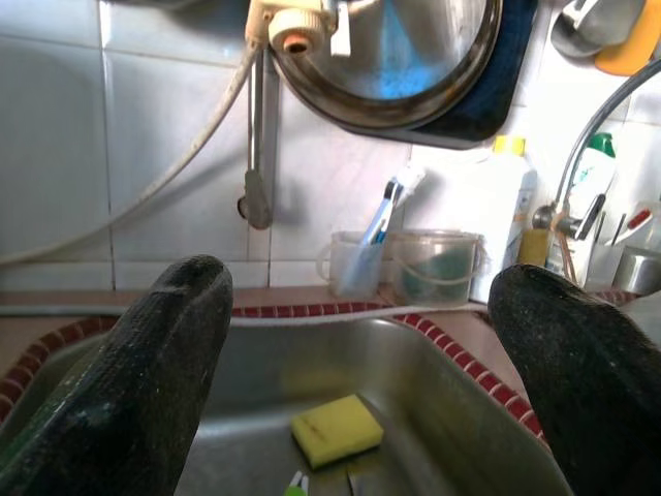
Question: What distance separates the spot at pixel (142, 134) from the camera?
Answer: I'd estimate 18.1 inches.

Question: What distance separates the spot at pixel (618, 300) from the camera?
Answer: I'd estimate 25.5 inches.

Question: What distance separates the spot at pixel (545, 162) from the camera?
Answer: I'd estimate 25.1 inches.

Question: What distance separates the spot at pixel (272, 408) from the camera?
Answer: I'd estimate 19.8 inches.

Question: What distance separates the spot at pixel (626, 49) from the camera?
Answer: I'd estimate 23.0 inches.

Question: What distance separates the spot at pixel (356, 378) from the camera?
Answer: I'd estimate 20.6 inches.

